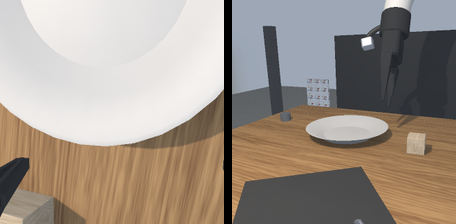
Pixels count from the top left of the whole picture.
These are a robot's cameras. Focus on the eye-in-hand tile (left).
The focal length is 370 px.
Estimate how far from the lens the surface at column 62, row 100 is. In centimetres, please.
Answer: 22.7 centimetres
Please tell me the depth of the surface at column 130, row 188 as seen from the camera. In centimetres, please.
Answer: 23.7 centimetres
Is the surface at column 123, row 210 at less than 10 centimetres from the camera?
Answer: no
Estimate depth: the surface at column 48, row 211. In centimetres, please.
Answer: 26.2 centimetres
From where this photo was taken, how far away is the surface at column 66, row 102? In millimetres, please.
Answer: 226 millimetres
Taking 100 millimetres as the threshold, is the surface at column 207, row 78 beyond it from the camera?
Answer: yes
